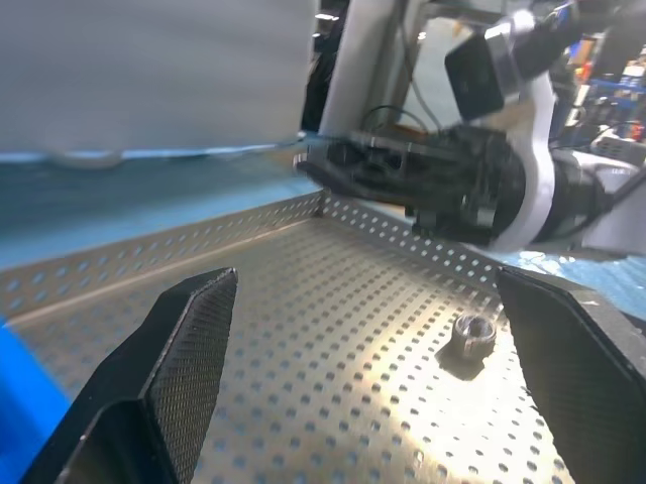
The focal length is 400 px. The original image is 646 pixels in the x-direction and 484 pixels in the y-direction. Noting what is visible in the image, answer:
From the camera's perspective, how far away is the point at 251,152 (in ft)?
2.54

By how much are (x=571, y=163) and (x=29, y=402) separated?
26.8cm

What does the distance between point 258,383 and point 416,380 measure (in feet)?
0.39

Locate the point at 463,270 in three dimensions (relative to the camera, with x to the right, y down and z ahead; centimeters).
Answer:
(16.5, 3.0, 46.1)

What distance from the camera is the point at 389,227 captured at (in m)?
0.50

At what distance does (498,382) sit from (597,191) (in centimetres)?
17.4

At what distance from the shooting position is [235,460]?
208 millimetres

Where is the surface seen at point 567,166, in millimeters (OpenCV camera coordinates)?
(126, -41, 200)

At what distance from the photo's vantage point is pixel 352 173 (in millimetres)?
173

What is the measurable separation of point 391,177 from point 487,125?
0.264 ft

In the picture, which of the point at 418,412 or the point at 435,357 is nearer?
the point at 418,412

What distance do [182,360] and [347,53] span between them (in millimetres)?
1014

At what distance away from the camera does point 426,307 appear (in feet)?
1.29

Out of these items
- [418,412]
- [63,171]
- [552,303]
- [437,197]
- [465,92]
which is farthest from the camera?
[63,171]

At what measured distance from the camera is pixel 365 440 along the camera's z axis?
9.35 inches

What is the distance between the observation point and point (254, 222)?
1.435 ft

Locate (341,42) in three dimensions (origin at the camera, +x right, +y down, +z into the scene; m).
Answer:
(0.045, -0.485, 0.933)

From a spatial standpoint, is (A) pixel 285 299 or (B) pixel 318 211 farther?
(B) pixel 318 211

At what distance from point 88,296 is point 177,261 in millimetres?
82

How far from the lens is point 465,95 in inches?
8.53

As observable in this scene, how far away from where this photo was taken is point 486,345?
0.34 m

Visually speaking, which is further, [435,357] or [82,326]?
[435,357]

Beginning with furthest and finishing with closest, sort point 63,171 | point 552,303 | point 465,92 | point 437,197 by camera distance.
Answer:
1. point 63,171
2. point 465,92
3. point 437,197
4. point 552,303
